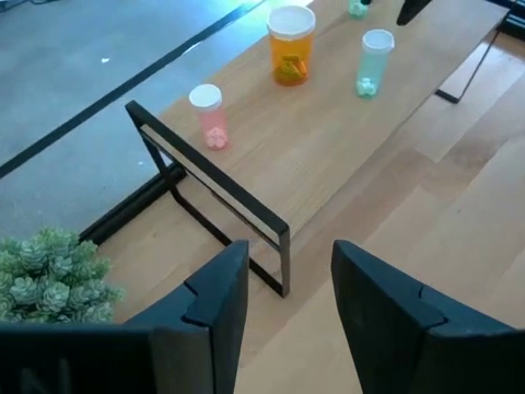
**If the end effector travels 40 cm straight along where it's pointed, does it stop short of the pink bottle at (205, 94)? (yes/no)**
No

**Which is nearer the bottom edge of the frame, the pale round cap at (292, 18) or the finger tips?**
The finger tips

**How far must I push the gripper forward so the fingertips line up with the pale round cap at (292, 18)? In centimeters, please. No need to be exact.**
27 cm

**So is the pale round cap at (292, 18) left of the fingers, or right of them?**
Right

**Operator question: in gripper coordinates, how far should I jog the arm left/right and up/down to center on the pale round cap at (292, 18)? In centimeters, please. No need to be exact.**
Right 2 cm and up 10 cm

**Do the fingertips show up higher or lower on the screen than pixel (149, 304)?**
Higher

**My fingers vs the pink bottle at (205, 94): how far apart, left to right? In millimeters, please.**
Left 52 mm

